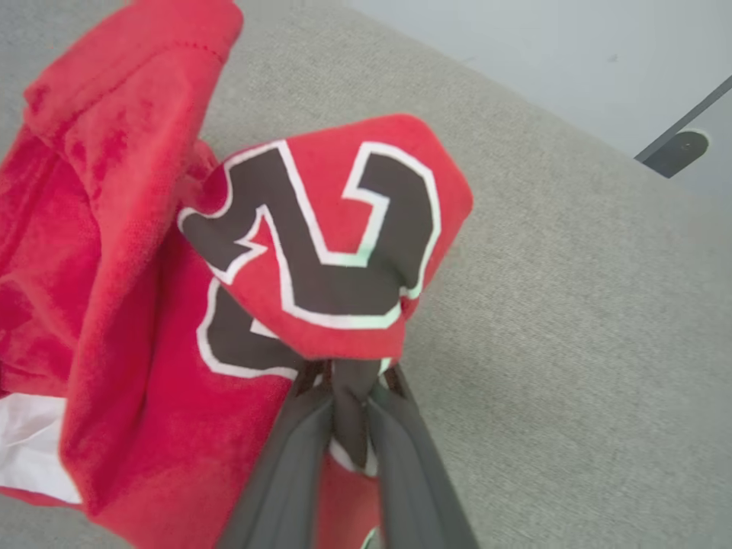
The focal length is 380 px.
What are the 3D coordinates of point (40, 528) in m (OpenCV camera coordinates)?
(-0.152, 0.118, 0.152)

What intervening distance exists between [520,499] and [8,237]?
24.5 centimetres

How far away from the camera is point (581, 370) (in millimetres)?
208

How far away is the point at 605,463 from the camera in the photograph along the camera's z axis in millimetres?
191

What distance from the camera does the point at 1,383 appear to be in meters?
0.135

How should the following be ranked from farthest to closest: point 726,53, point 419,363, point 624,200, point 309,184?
point 726,53 > point 624,200 > point 419,363 > point 309,184

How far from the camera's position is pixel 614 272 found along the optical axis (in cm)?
23.9

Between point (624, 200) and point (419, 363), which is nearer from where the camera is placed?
point (419, 363)

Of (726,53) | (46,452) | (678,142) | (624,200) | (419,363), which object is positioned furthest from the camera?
(678,142)

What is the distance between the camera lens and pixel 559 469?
18.7cm

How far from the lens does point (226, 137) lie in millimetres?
230

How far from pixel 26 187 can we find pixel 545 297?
0.248 metres

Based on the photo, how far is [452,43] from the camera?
0.488m

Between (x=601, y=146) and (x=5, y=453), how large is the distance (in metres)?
0.393

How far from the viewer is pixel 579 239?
244mm

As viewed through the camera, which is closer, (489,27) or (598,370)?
(598,370)

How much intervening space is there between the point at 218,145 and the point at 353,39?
0.143 metres

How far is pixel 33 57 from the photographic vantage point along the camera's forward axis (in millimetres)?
237

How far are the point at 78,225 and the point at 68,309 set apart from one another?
3.0 centimetres

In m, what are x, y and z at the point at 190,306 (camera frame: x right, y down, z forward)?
(-0.054, 0.010, 0.112)

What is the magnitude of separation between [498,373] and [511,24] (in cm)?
42.2

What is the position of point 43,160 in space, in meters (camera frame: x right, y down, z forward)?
(-0.114, -0.041, 0.127)

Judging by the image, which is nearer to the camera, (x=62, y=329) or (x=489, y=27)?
(x=62, y=329)
